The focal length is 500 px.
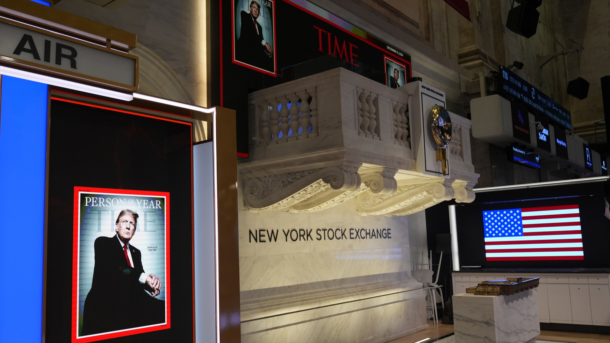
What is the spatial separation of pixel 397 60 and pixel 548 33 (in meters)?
11.4

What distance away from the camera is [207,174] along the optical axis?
10.2 feet

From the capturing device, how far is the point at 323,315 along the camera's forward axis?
6738 millimetres

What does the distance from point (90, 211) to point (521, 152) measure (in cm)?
1064

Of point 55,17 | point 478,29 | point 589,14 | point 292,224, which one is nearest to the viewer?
point 55,17

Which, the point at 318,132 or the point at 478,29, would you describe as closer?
the point at 318,132

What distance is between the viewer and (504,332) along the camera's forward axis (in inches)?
245

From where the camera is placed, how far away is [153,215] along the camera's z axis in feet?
10.2

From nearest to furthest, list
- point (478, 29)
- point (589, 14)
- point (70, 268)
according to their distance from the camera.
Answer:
point (70, 268)
point (478, 29)
point (589, 14)

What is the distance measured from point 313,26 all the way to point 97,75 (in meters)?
5.26

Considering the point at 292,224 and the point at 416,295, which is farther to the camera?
the point at 416,295

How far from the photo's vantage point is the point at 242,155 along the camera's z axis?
5809mm

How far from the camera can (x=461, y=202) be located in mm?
8266

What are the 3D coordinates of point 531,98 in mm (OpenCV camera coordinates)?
(5438, -1763, 12016)

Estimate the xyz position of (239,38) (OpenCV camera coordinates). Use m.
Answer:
(-0.79, -1.61, 6.02)

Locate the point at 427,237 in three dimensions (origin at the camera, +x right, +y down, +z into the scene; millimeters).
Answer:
(2580, 1394, 10531)

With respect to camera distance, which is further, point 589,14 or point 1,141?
point 589,14

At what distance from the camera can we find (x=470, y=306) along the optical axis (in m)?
6.29

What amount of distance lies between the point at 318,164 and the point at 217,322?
2.81 meters

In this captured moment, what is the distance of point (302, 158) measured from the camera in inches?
218

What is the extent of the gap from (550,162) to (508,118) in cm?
421

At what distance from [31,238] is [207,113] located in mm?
1144

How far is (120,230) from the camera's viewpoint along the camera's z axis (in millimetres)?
3016
